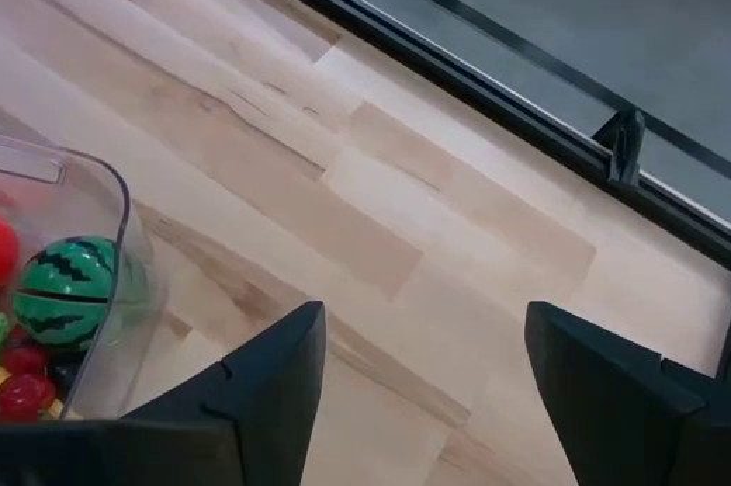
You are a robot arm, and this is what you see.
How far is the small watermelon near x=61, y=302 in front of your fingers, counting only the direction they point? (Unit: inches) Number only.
4.1
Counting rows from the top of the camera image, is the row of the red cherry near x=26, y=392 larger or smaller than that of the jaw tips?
larger
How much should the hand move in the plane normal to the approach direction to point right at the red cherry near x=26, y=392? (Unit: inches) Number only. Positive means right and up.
-7.7, -3.7
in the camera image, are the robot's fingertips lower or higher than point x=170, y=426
higher
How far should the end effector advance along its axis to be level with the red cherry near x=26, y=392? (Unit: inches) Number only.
3.5
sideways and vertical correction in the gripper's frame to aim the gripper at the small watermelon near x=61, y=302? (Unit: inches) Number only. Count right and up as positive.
-7.0, -2.1
